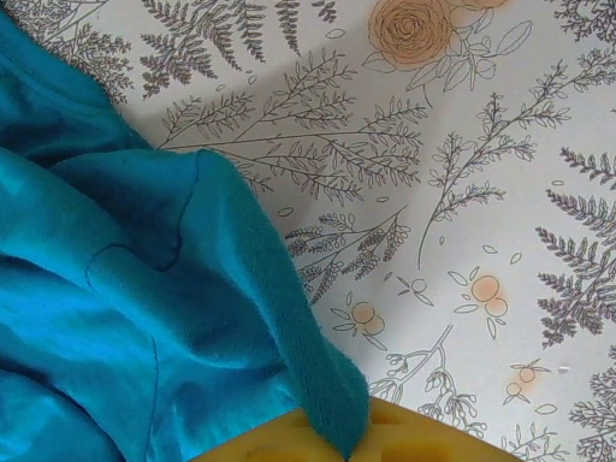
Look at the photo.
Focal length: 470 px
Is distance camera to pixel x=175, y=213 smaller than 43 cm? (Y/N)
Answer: Y
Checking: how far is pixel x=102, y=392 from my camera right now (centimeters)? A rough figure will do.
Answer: 23
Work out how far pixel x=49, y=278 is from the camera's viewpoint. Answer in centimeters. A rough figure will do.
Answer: 22
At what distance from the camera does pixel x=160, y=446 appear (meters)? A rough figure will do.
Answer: 0.22
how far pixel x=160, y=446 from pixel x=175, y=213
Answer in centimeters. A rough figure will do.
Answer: 11
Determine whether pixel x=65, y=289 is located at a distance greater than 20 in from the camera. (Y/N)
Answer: N
